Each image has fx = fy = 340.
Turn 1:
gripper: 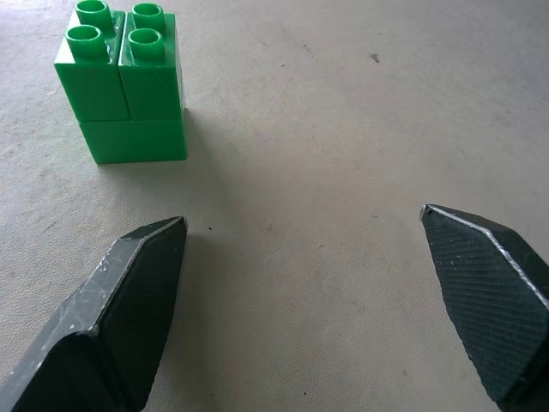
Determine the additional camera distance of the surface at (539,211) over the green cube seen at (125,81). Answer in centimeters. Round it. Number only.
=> 3
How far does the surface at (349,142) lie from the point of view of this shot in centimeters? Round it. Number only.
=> 14
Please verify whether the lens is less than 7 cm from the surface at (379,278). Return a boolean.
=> False
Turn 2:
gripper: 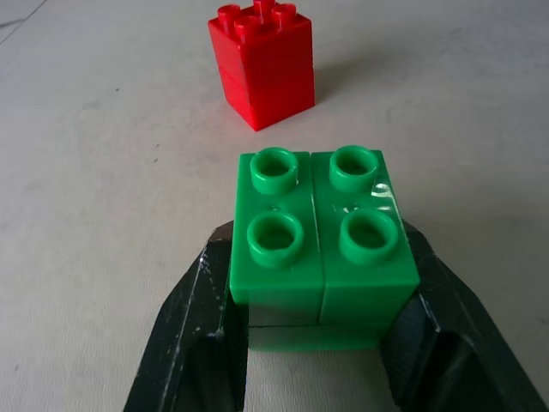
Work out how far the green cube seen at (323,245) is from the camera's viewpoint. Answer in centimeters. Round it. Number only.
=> 6
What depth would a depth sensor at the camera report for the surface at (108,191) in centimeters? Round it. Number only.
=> 14
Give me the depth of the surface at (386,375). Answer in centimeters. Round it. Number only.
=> 7
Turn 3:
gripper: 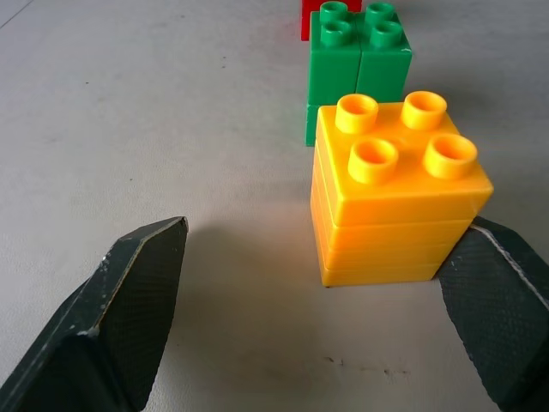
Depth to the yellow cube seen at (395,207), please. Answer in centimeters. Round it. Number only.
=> 7
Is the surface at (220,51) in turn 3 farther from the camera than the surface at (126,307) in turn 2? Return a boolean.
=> True
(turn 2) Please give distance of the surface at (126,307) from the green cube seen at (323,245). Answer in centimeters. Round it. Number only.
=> 7
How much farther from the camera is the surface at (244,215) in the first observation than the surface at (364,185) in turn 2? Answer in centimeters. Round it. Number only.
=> 4
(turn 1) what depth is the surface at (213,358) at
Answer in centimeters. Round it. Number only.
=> 9
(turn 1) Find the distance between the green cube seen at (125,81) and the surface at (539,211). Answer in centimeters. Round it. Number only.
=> 15
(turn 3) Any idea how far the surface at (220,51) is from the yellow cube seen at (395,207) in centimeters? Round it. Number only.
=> 15
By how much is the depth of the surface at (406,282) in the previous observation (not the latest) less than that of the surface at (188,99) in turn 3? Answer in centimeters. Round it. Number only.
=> 9
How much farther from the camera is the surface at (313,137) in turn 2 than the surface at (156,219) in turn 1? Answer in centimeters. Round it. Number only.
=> 3
